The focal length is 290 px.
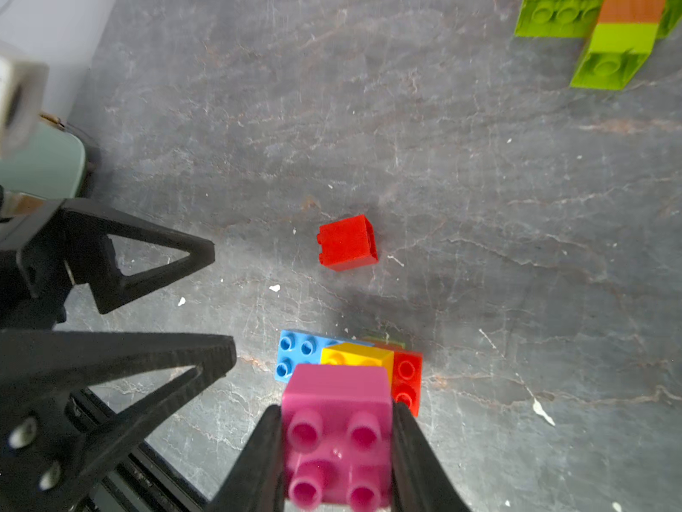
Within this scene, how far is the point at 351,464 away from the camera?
7.7 centimetres

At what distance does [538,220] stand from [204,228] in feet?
1.03

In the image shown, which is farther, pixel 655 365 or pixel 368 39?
pixel 368 39

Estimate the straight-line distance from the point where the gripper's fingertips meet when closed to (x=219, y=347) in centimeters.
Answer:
5.5

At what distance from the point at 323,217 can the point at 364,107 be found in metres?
0.11

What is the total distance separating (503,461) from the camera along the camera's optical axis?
19.4 centimetres

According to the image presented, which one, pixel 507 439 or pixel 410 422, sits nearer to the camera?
pixel 410 422

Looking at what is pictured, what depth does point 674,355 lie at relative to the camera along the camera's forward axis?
176 millimetres

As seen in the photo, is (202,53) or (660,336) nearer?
(660,336)

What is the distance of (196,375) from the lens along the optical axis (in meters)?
0.12

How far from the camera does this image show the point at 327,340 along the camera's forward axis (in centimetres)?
18.7

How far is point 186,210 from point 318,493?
329 millimetres

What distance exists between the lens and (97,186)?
39.5 centimetres

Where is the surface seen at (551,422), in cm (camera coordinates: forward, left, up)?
(18.9, -13.7, -10.1)

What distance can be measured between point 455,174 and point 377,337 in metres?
0.14

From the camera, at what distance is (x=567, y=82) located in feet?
0.72

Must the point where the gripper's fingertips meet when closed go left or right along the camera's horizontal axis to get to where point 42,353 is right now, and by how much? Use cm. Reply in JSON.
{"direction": "left", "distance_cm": 8.7}

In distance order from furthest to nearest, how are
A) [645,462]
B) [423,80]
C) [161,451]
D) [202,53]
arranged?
[202,53] → [161,451] → [423,80] → [645,462]

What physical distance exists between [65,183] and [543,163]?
0.54m

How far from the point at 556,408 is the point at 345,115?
274mm

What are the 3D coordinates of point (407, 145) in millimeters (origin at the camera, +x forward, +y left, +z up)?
(254, -58, 91)

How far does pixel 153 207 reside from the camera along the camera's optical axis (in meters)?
0.35

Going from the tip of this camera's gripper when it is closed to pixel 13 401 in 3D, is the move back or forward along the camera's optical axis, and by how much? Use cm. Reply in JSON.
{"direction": "back", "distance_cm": 1.9}

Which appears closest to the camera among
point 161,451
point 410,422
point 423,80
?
point 410,422

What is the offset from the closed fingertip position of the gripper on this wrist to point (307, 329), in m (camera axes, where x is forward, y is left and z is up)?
(0.160, 0.029, -0.011)

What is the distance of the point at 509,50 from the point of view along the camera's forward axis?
23.9 centimetres

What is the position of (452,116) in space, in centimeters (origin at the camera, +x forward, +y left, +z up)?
(24.5, -9.5, 11.0)
